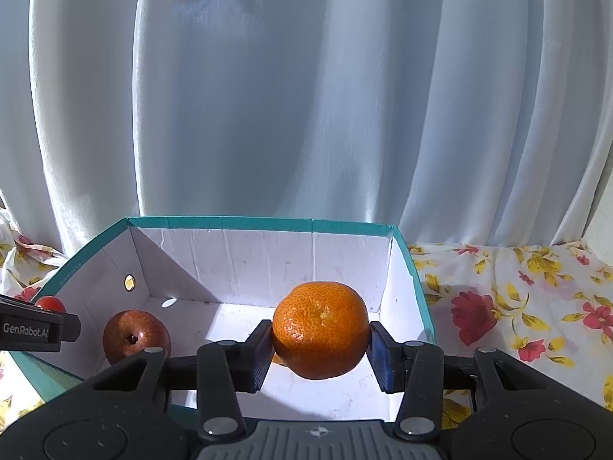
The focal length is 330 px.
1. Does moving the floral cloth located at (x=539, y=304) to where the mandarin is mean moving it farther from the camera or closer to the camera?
closer
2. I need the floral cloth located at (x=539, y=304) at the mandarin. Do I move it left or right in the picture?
left
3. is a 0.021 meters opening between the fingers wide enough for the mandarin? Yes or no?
no
